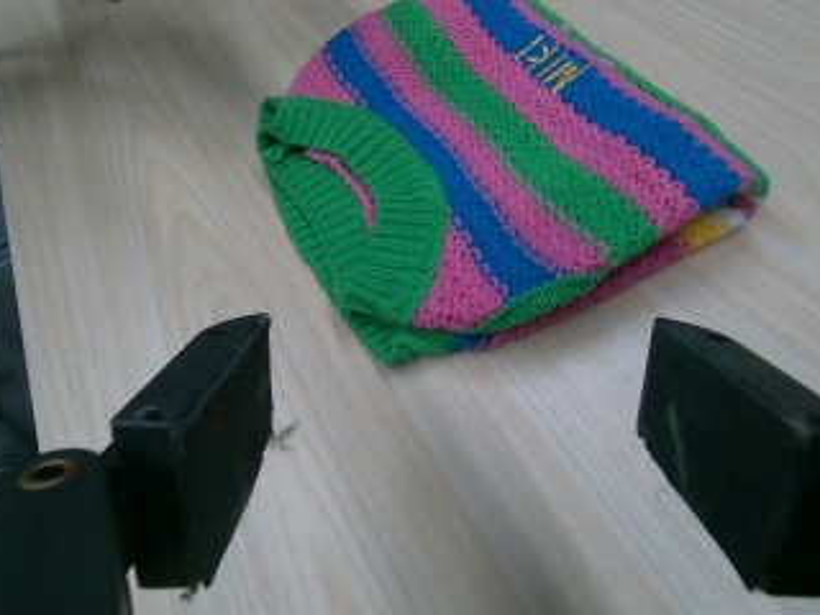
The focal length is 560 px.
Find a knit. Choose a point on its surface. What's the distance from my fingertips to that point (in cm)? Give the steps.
Where the fingertips would meet: at (445, 339), depth ≈ 11.2 cm
Knit: at (498, 180), depth ≈ 18.3 cm
Ahead = object depth - fingertip depth = 18.3 - 11.2 = 7.1 cm
Right of the fingertips ≈ 2.3 cm
Down from the fingertips ≈ -4.8 cm
Distance = √(ahead² + right² + down²) = √(7.1² + 2.3² + (-4.8)²) = 8.9 cm
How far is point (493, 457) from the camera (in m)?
0.15
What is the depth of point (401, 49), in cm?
22.6
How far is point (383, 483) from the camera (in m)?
0.15
